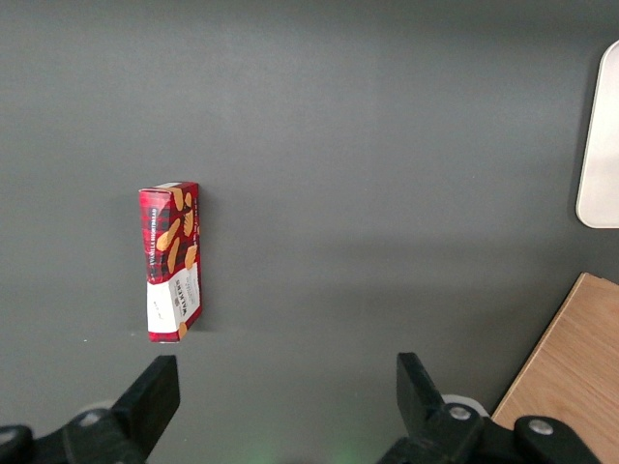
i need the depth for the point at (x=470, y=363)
0.612 meters
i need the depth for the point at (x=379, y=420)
0.637 meters
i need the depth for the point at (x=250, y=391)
0.615 meters
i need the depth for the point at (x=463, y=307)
0.585 meters
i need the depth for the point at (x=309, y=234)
0.552 meters
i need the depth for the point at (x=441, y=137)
0.521 meters
